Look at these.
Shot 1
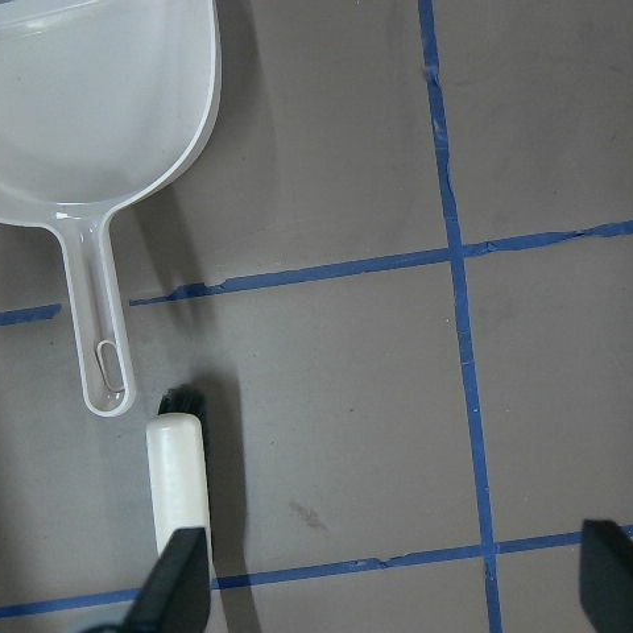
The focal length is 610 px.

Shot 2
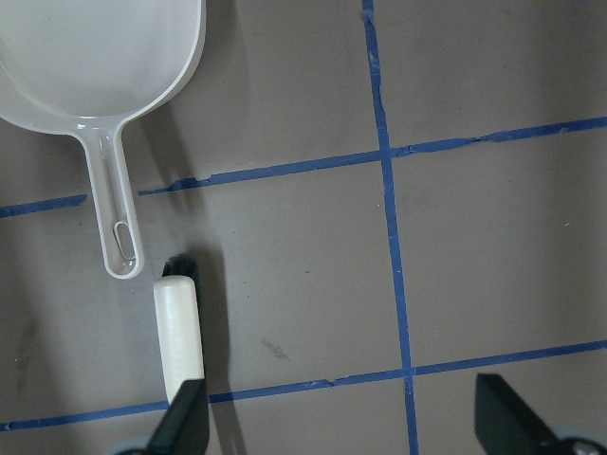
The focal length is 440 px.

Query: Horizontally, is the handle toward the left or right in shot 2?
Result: left
